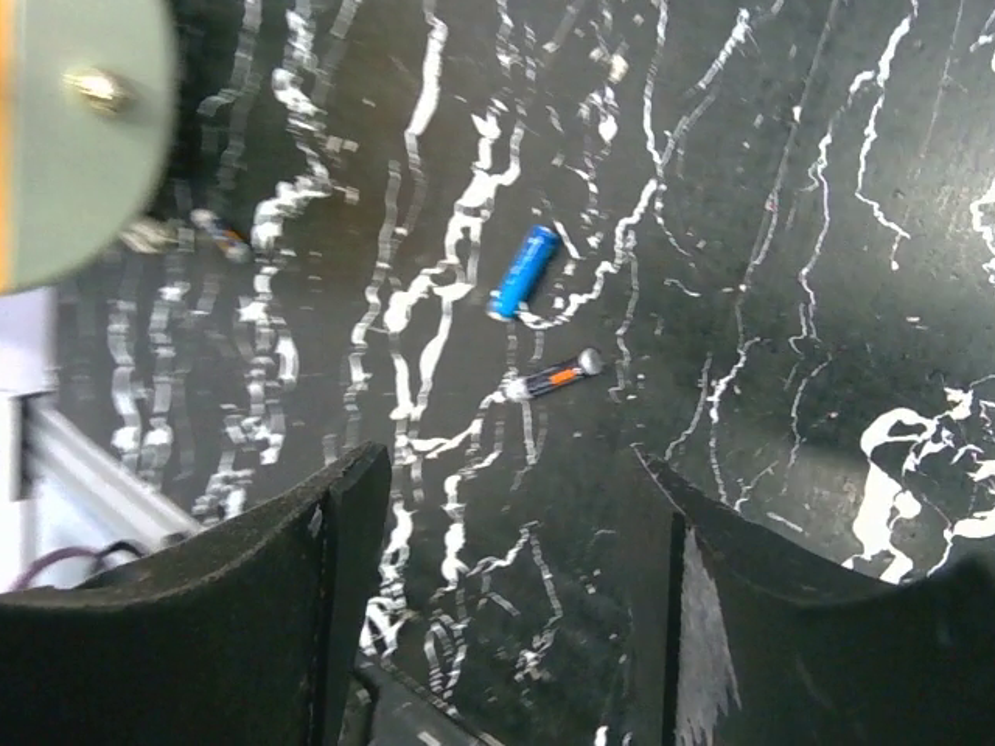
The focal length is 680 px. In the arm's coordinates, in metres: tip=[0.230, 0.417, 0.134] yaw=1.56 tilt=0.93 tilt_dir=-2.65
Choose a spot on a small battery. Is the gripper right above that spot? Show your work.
Small battery: pixel (521, 389)
Going straight down, the gripper lands at: (688, 400)
Error right in the image ≈ -0.074 m
Error up in the image ≈ 0.000 m
Image right, in the arm's axes = (cos(yaw), sin(yaw)) = (cos(1.56), sin(1.56)) = (0.011, 1.000)
Image up, in the arm's axes = (-sin(yaw), cos(yaw)) = (-1.000, 0.011)
Move = error right × image right + error up × image up = -0.074 × (0.011, 1.000) + 0.000 × (-1.000, 0.011) = (-0.001, -0.074) m
New position = tip + move = (0.230, 0.417) + (-0.001, -0.074) = (0.229, 0.343) m
Distance to move = √((-0.001)² + (-0.074)²) = 0.074 m
Lined up (within 0.02 m)? 0.074 ≥ 0.02, so no
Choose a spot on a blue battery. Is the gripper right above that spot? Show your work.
Blue battery: pixel (540, 244)
Going straight down, the gripper lands at: (688, 400)
Error right in the image ≈ -0.060 m
Error up in the image ≈ 0.059 m
Image right, in the arm's axes = (cos(yaw), sin(yaw)) = (cos(1.56), sin(1.56)) = (0.011, 1.000)
Image up, in the arm's axes = (-sin(yaw), cos(yaw)) = (-1.000, 0.011)
Move = error right × image right + error up × image up = -0.060 × (0.011, 1.000) + 0.059 × (-1.000, 0.011) = (-0.060, -0.059) m
New position = tip + move = (0.230, 0.417) + (-0.060, -0.059) = (0.170, 0.358) m
Distance to move = √((-0.060)² + (-0.059)²) = 0.084 m
Lined up (within 0.02 m)? 0.084 ≥ 0.02, so no
